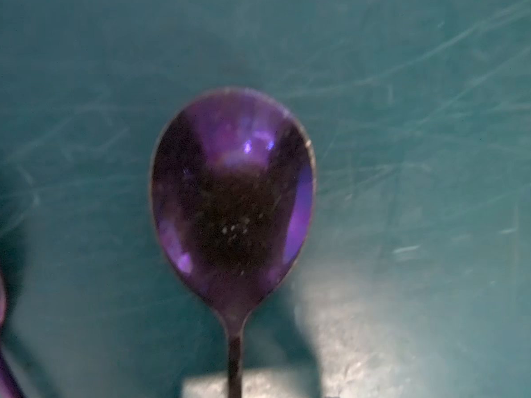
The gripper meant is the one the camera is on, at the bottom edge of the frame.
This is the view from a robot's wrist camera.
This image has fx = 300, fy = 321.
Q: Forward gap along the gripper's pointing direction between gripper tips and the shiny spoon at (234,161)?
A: 0.013 m
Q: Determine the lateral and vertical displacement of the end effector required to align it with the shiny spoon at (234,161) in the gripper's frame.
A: 0.006 m left / 0.065 m up
